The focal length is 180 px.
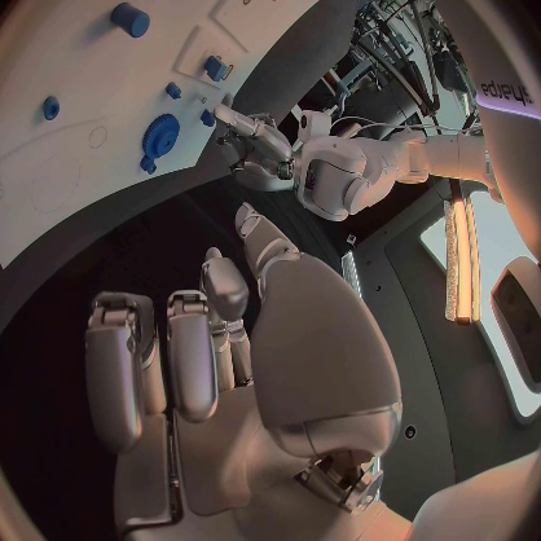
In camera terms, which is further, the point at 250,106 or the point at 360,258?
the point at 360,258

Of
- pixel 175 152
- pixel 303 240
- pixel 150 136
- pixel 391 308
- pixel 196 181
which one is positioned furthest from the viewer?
pixel 303 240

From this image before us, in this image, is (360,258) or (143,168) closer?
(143,168)

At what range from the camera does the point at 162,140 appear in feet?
0.63

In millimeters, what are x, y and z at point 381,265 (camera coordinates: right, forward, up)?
(1412, 1982, 62)

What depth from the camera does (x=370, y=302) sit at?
5.722 feet

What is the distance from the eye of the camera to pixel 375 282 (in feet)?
6.12

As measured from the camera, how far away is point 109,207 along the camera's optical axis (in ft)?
0.67

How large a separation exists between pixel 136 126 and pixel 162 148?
0.05 m

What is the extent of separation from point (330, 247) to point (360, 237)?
0.52 metres

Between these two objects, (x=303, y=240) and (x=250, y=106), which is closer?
(x=250, y=106)

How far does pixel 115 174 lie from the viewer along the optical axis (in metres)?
0.17

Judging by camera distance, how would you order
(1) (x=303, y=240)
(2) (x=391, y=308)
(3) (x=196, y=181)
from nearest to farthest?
1. (3) (x=196, y=181)
2. (2) (x=391, y=308)
3. (1) (x=303, y=240)

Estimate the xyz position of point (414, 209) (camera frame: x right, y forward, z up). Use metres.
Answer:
(2.324, 2.214, 0.822)

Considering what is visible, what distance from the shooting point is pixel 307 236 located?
217.0 cm

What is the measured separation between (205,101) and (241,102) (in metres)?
0.15

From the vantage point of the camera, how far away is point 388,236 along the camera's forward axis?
7.361 feet

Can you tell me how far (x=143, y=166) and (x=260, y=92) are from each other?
30.0cm

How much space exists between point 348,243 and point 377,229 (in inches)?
21.45

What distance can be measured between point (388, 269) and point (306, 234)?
109.1 cm

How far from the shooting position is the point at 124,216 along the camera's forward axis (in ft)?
0.85

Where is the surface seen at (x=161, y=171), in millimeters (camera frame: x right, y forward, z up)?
(-202, 270, 152)

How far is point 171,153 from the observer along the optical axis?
0.26 m
